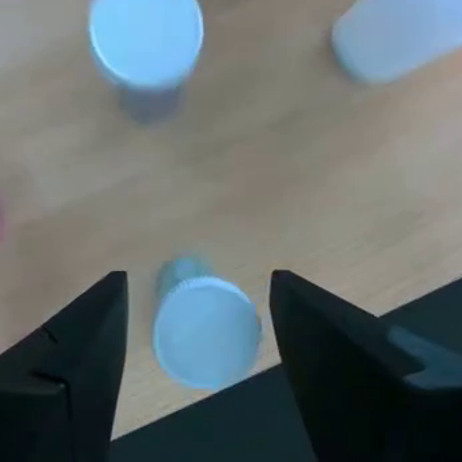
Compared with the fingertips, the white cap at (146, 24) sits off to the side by 1.6 centimeters left.
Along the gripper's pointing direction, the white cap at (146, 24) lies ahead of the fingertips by 1.3 centimeters.
